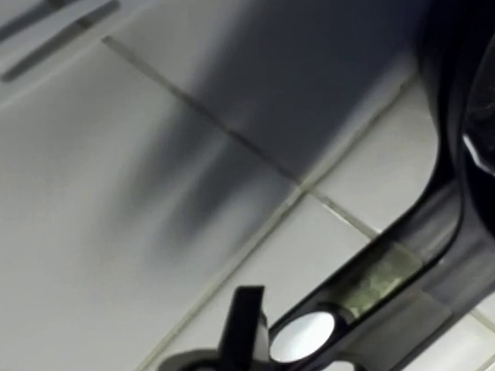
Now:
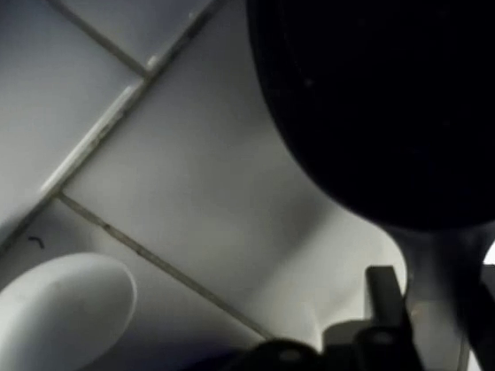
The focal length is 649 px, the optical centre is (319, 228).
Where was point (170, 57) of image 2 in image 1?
out of view
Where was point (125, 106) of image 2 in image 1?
out of view
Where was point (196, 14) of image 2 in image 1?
out of view
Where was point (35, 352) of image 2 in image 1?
out of view
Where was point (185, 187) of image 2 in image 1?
out of view
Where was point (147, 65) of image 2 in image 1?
out of view
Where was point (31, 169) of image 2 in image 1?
out of view
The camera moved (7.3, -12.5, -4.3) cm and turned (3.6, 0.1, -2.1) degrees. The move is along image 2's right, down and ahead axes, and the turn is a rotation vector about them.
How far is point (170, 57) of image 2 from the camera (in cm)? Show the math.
Match in image 1: out of view, so can't triangulate
Depth ≈ 16.4 cm
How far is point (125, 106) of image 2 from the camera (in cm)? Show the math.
Match in image 1: out of view, so can't triangulate
Depth ≈ 16.7 cm
